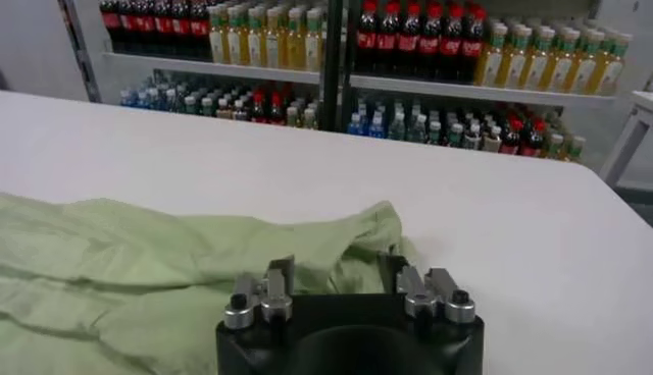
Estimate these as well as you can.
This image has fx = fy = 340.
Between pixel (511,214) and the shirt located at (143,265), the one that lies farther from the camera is pixel (511,214).
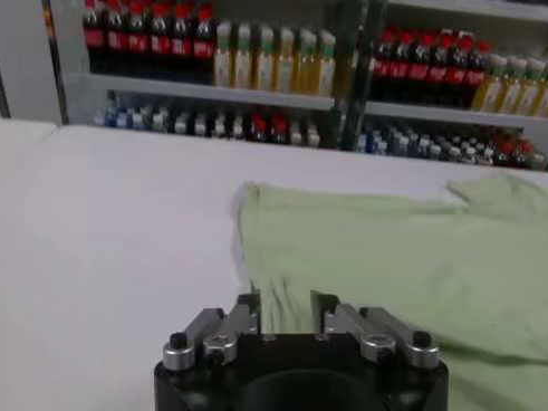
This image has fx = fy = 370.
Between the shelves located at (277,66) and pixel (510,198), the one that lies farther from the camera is the shelves located at (277,66).
